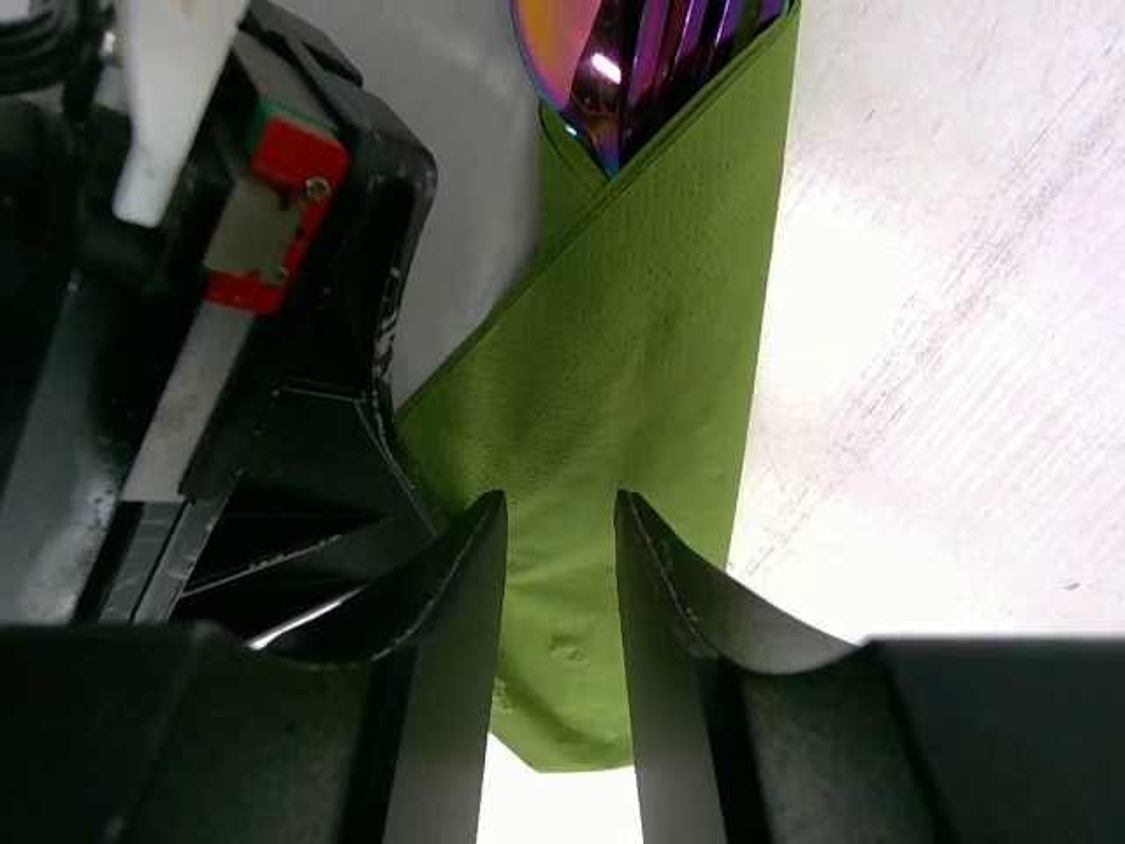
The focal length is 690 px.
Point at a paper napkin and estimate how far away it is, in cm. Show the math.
Position in the image: (651, 334)
Edge pixels: (450, 355), (751, 397)
Span in pixels = sqrt((751 - 450)^2 + (397 - 355)^2) = 304 px
Actual span ≈ 7.1 cm
Distance from the camera = focal length * actual span / span in pixels = 690 * 7.1 / 304 = 16.1 cm
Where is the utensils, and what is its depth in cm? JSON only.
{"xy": [624, 62], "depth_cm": 13.2}
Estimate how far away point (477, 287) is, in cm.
15.3
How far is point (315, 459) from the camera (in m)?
0.118
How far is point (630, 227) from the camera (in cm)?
13.7
